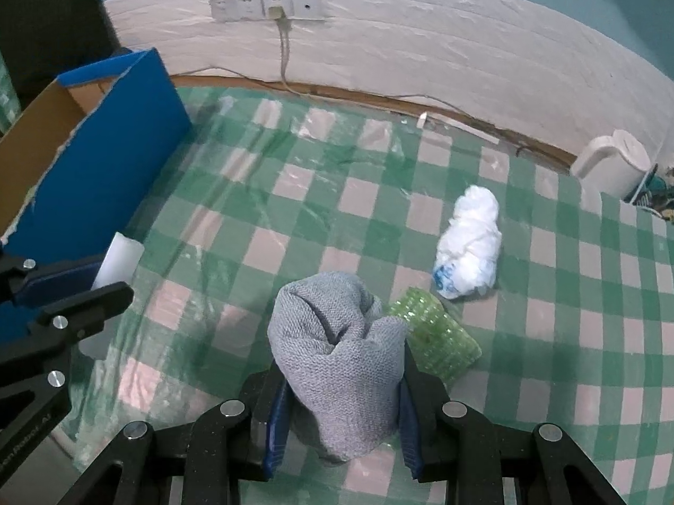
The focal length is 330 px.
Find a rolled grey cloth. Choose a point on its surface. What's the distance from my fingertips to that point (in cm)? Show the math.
Where the fingertips would meet: pixel (345, 356), depth: about 12.9 cm
Rolled grey cloth: pixel (339, 347), depth: about 8.3 cm
Ahead = object depth - fingertip depth = 8.3 - 12.9 = -4.6 cm
Right of the fingertips: about -0.2 cm
Down from the fingertips: about -1.5 cm
Distance = sqrt(ahead^2 + right^2 + down^2) = sqrt((-4.6)^2 + (-0.2)^2 + (-1.5)^2) = 4.8 cm
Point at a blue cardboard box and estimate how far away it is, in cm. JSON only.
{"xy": [108, 151], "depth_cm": 21.4}
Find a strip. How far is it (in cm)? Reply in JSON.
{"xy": [119, 254], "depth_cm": 13.4}
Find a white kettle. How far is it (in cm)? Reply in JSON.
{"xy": [612, 161], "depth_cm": 50.8}
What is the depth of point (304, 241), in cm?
26.4
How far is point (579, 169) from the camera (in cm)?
57.9
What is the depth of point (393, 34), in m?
0.636
